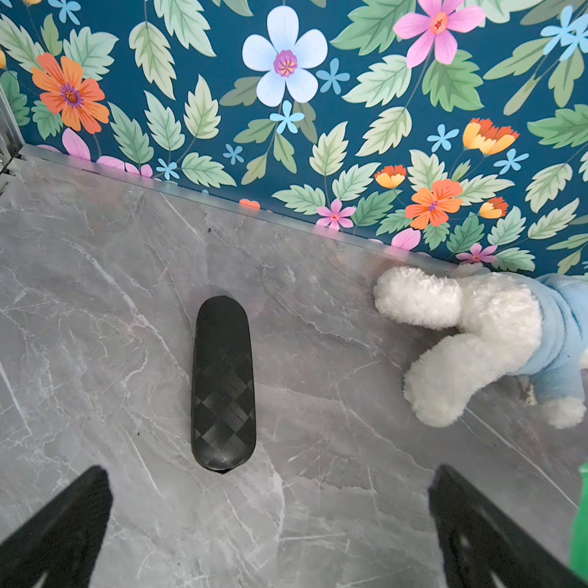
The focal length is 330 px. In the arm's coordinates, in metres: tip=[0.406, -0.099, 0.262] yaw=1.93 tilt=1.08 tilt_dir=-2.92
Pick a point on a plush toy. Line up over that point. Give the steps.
Plush toy: at (544, 327)
Spot straight below the gripper: (207, 515)
Error right in the picture ≈ 0.337 m
Error up in the picture ≈ 0.162 m
Picture right, in the arm's axes = (cos(yaw), sin(yaw)) = (cos(1.93), sin(1.93)) = (-0.352, 0.936)
Picture up, in the arm's axes = (-sin(yaw), cos(yaw)) = (-0.936, -0.352)
Move = error right × picture right + error up × picture up = 0.337 × (-0.352, 0.936) + 0.162 × (-0.936, -0.352) = (-0.270, 0.258) m
New position = tip + move = (0.406, -0.099) + (-0.270, 0.258) = (0.136, 0.159) m
Distance to move = √((-0.270)² + 0.258²) = 0.373 m
Lined up before moving (within 0.02 m)? 0.373 ≥ 0.02, so no
